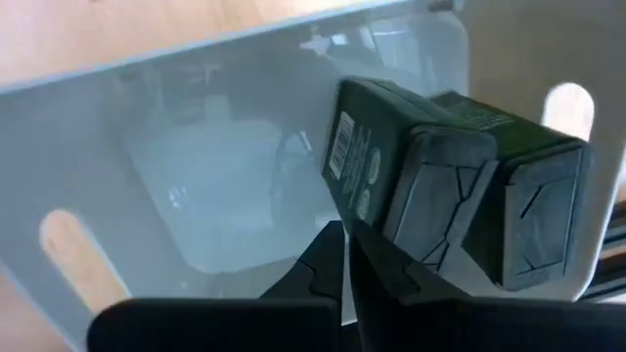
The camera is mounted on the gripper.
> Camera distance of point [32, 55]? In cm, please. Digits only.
13.7
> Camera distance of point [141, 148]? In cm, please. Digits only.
16.0
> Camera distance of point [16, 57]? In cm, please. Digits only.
13.6
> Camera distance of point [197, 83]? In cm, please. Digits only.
15.2
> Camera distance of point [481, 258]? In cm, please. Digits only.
12.1
